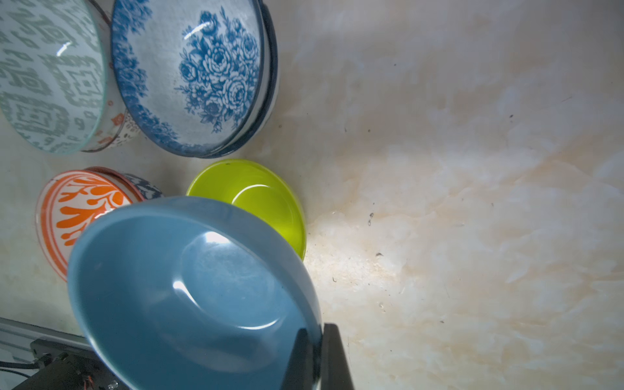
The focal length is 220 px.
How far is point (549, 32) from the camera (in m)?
0.14
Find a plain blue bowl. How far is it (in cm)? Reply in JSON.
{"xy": [193, 299], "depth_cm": 13.2}
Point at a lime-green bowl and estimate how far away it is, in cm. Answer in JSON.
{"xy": [235, 182], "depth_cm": 20.5}
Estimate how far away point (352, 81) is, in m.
0.18
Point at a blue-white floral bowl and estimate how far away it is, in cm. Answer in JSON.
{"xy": [196, 53], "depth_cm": 17.1}
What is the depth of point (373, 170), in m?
0.19
